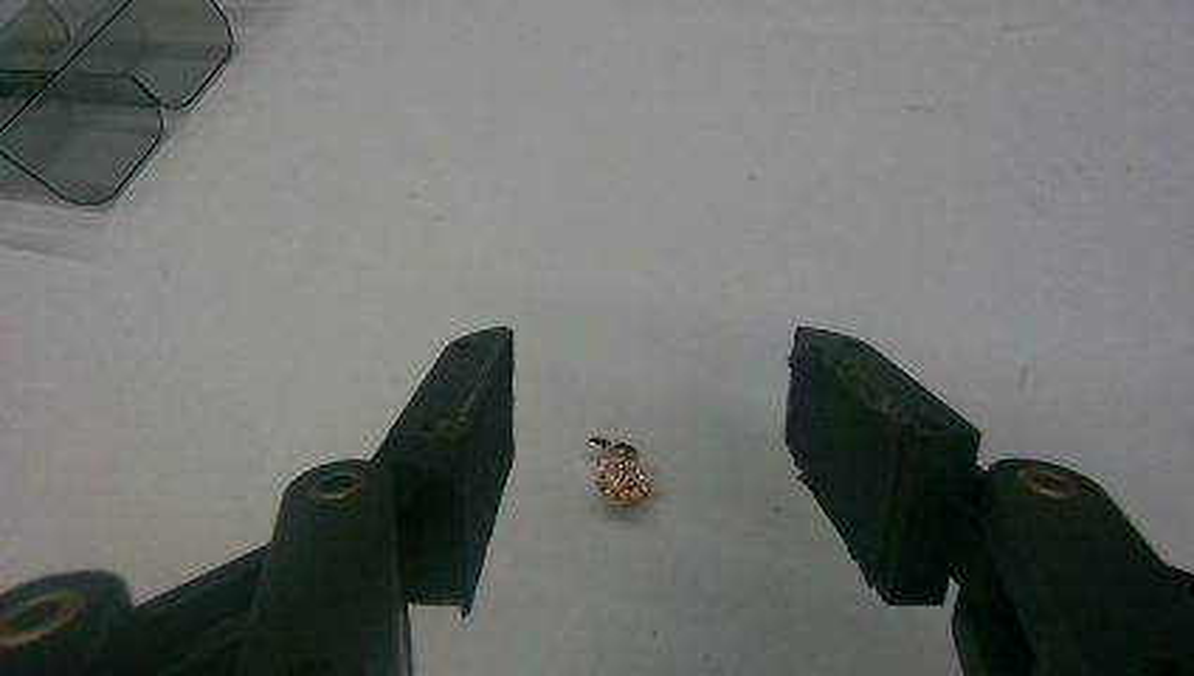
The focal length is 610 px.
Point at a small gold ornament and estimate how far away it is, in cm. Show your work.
Location: (620, 471)
Endpoints: (602, 436), (632, 503)
Apparent size = √((632 − 602)² + (503 − 436)²) = 73 px
Actual size ≈ 2.0 cm
Distance = focal length × actual size ÷ apparent size = 610 × 2.0 ÷ 73 = 16.7 cm
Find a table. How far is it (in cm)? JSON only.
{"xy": [789, 170], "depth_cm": 20.6}
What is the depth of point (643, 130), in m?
0.228
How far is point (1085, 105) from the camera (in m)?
0.197
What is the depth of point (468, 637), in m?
0.150
